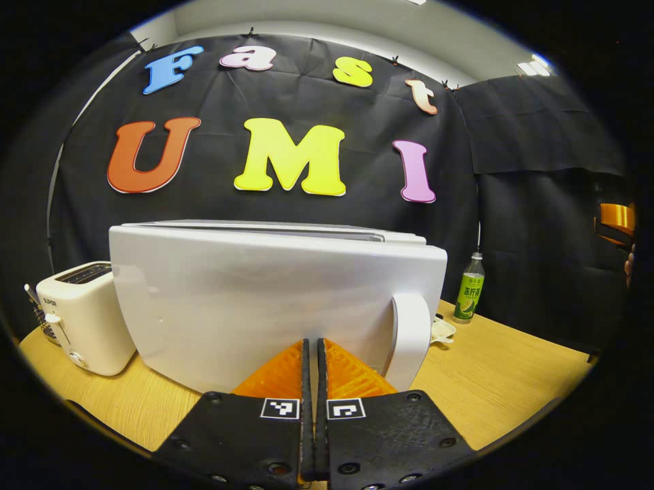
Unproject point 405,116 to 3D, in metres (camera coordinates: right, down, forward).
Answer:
(0.344, -0.630, 0.746)

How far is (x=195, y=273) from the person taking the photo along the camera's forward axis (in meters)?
0.13

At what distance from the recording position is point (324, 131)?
2.134 feet

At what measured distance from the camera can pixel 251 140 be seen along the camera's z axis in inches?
22.41

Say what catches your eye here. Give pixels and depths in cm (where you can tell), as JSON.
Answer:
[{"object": "green-labelled bottle", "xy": [470, 289], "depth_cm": 45.9}, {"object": "white toaster", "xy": [83, 316]}]

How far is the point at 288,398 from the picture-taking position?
7.2 cm

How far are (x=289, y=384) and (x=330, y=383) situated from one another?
2.0 cm

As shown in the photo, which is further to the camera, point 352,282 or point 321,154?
point 321,154

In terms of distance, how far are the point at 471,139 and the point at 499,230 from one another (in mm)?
573

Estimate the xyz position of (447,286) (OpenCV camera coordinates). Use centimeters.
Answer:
(55.9, 21.2, 87.9)

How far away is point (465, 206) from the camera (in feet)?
2.87

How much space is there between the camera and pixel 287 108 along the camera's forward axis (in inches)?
23.63

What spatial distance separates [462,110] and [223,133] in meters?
1.26

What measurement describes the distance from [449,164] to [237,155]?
34.83 inches

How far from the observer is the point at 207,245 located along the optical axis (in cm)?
13.0

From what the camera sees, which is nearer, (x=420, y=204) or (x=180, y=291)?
(x=180, y=291)

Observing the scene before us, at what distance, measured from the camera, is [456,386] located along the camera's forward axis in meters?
0.23

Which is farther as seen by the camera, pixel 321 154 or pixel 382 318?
pixel 321 154
